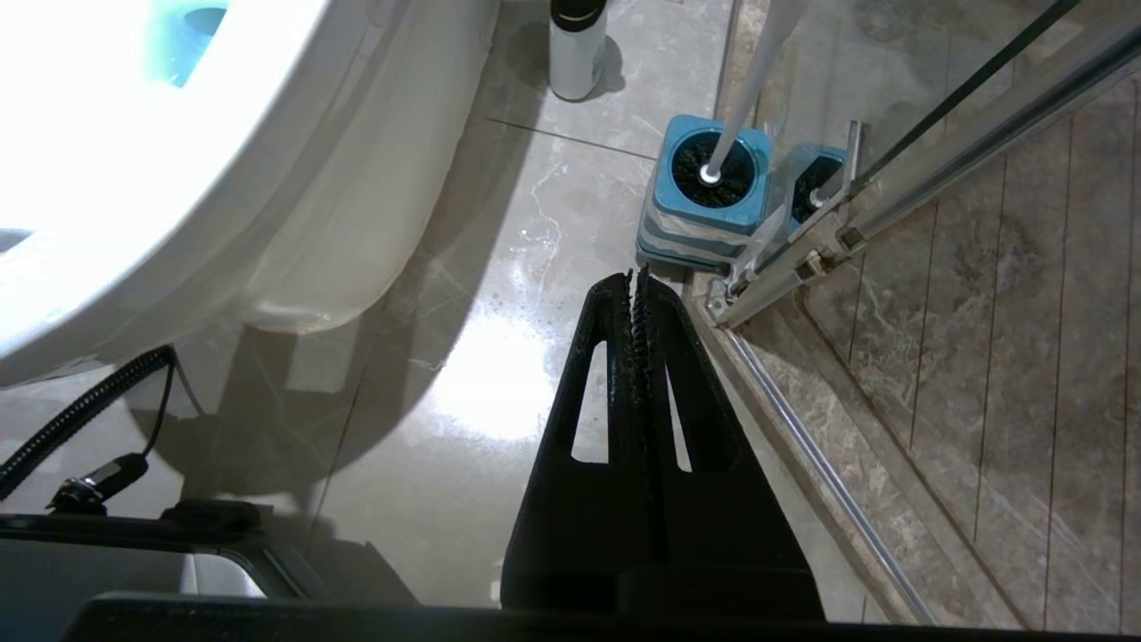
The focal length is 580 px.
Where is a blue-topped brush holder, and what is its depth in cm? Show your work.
Location: (699, 226)
Edge pixels: (651, 183), (764, 205)
Size in pixels = sqrt((764 - 651)^2 + (205 - 183)^2) = 115 px
Real size: about 10.5 cm
Distance from the camera = focal length * real size / size in pixels = 580 * 10.5 / 115 = 53.0 cm
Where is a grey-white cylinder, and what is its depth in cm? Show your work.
Location: (584, 68)
Edge pixels: (549, 48), (603, 51)
Size in pixels = sqrt((603 - 549)^2 + (51 - 48)^2) = 54 px
Real size: about 6.3 cm
Distance from the camera = focal length * real size / size in pixels = 580 * 6.3 / 54 = 67.7 cm
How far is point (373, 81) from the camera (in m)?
0.40
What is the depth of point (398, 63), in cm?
45.2
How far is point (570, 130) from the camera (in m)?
0.72
